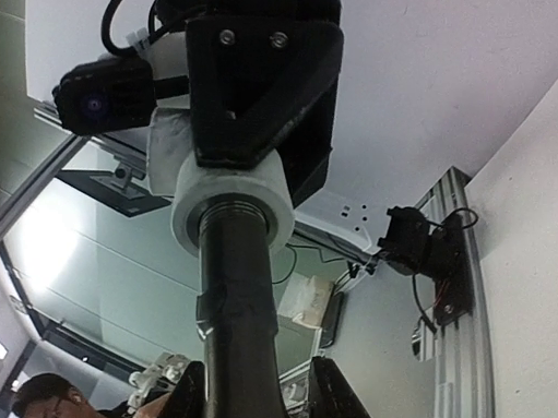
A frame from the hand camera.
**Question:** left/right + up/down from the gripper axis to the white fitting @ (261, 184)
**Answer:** left by 2 mm, up by 41 mm

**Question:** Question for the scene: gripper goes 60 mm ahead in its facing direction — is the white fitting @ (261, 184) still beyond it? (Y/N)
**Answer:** N

